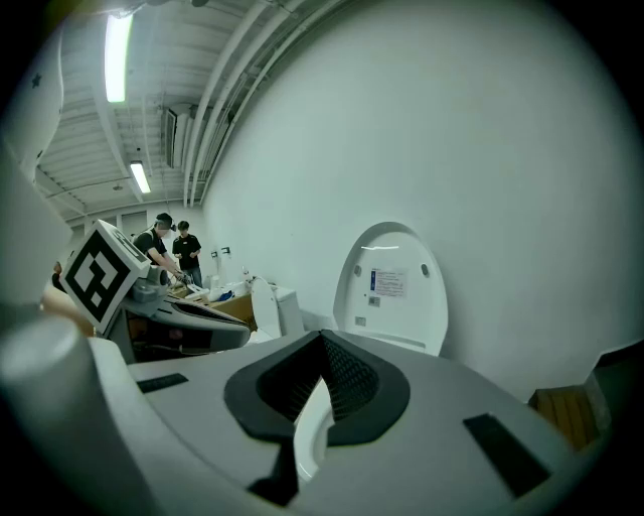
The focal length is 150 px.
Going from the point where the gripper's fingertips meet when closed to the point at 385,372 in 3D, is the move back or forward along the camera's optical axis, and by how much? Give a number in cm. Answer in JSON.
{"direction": "back", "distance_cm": 5.1}

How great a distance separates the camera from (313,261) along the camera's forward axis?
0.959 metres

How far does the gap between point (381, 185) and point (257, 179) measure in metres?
1.191

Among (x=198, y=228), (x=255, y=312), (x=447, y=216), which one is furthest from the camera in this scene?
(x=198, y=228)

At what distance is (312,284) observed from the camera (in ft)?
3.285

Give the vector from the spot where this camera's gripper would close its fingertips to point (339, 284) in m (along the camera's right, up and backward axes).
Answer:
(0.085, -0.069, -0.524)

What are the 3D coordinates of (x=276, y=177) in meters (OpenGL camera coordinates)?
(-0.354, 0.614, -1.095)

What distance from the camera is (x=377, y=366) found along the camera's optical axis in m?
0.060

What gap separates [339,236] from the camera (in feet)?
2.608

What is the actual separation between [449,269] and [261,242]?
140.9 cm

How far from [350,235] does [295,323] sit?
0.588 meters

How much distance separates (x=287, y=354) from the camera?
0.073 meters

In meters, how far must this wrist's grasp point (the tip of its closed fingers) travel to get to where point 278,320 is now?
0.772

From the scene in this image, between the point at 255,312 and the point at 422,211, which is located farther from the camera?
the point at 255,312

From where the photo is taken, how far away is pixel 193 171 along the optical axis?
217.2 cm

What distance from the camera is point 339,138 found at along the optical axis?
683 mm

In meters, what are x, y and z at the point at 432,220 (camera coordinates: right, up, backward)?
(0.420, 0.135, -0.493)

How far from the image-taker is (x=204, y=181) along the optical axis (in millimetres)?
2608

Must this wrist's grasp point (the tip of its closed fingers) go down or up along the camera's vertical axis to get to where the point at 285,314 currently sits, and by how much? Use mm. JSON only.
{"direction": "down", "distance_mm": 275}

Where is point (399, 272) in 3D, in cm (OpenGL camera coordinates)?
(29.9, -6.4, -53.6)

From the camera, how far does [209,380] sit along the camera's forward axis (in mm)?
45

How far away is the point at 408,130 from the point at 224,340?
2.691 feet

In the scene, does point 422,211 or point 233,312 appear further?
point 233,312

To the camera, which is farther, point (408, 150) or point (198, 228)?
point (198, 228)

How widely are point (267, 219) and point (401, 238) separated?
3.572 ft

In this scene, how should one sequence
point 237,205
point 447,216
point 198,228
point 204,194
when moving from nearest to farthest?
point 447,216 → point 237,205 → point 204,194 → point 198,228

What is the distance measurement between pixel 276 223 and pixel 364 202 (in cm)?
75.8
